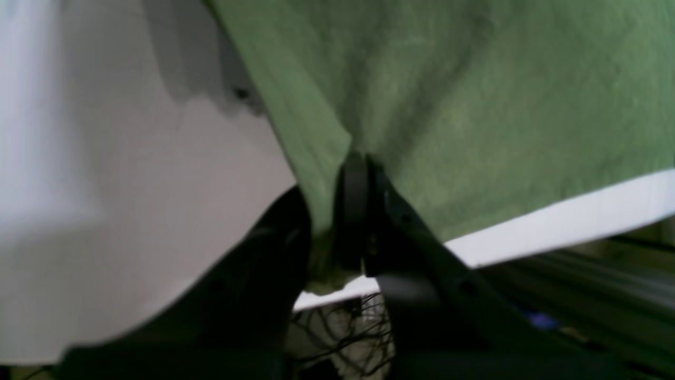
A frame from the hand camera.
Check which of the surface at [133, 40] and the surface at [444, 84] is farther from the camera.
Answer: I think the surface at [444, 84].
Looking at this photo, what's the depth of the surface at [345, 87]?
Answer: The depth is 122 mm.
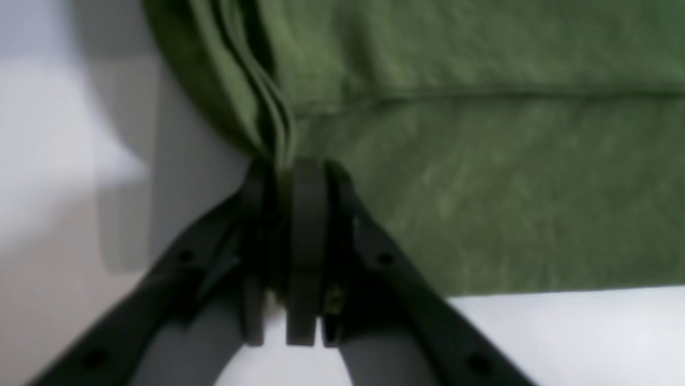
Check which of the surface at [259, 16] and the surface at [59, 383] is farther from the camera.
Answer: I think the surface at [259, 16].
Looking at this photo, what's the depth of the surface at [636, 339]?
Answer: The depth is 154 mm.
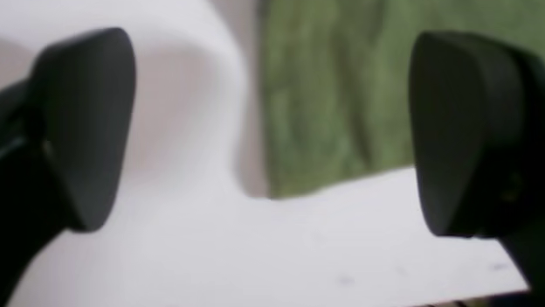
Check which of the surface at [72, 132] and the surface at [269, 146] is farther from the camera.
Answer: I think the surface at [269, 146].
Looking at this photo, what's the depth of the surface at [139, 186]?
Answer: The depth is 146 mm.
